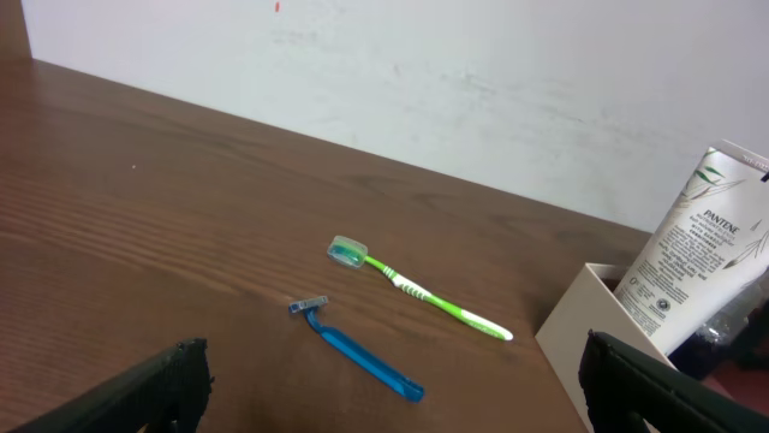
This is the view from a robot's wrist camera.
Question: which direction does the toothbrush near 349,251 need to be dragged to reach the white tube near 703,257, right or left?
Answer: right

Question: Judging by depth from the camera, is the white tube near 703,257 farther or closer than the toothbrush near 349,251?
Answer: closer

